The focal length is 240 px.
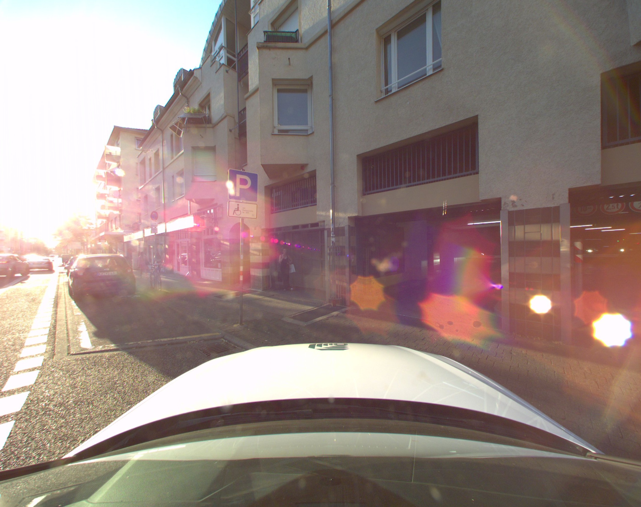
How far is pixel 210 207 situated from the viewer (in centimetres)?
1239

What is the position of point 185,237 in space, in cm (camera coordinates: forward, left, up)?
(1483, 861, 92)

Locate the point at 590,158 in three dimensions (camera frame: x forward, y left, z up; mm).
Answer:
(3402, -3772, 1314)

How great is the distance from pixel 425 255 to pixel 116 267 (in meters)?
12.7

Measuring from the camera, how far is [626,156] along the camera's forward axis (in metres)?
3.28

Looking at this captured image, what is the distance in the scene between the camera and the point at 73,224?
26206mm

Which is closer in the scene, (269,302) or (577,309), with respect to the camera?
(577,309)

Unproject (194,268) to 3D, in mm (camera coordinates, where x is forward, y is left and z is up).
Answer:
(13444, 7330, -893)

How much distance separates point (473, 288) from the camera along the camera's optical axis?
8.13 meters

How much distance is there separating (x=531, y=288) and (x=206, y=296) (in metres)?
8.68

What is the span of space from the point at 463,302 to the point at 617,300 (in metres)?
3.46

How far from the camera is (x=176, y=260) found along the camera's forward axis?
1590cm

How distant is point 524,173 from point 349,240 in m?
3.67

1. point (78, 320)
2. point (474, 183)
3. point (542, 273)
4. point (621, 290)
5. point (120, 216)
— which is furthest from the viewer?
point (120, 216)

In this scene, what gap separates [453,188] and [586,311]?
3.90 meters

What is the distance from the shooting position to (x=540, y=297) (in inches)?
147

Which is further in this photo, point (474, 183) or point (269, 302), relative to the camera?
point (269, 302)

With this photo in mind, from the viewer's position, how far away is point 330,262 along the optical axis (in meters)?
6.67

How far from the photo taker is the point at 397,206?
551 cm

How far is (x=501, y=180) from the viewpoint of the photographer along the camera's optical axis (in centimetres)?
406

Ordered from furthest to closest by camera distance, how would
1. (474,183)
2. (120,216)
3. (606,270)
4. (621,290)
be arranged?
(120,216), (606,270), (621,290), (474,183)

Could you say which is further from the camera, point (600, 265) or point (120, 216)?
point (120, 216)

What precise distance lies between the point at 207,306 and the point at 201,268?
7.52m
